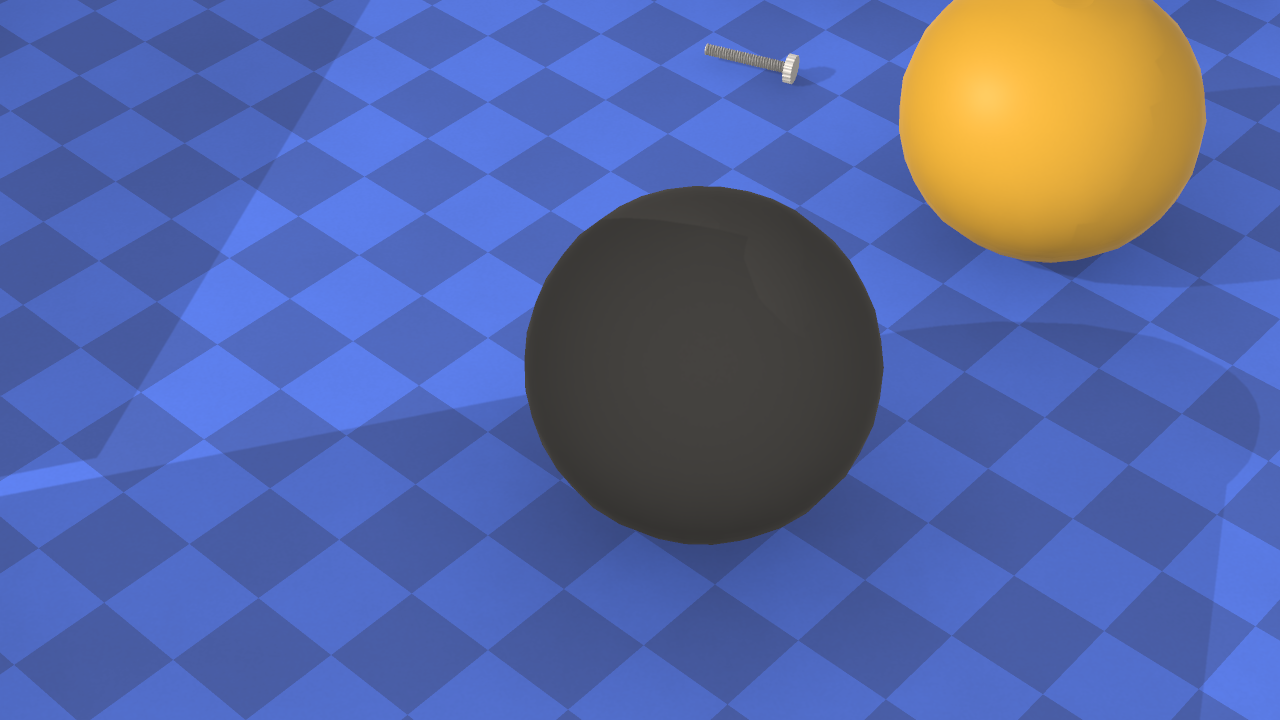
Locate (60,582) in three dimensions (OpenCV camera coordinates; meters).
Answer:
(-0.109, 0.042, 0.399)

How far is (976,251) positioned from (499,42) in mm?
136

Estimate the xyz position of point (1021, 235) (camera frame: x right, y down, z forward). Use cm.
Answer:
(8.0, -2.6, 44.7)

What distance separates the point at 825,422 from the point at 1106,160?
0.332ft

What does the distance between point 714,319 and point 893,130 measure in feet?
0.52

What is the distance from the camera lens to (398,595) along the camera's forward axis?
1.306 ft

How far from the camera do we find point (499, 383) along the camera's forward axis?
44.1 cm

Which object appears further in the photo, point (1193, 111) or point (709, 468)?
point (1193, 111)

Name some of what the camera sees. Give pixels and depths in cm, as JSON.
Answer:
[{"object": "bolt", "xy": [758, 61], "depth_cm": 52.1}]

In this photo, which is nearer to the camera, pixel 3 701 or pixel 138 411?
pixel 3 701

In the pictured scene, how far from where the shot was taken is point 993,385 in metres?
0.44

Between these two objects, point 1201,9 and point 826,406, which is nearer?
point 826,406

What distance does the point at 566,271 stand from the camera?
383mm

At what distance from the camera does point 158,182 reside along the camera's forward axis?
0.49m

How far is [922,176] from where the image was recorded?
1.499 ft

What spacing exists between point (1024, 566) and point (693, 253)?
93 millimetres

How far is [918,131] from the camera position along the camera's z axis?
1.481ft

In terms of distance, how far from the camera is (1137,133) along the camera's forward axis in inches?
17.08
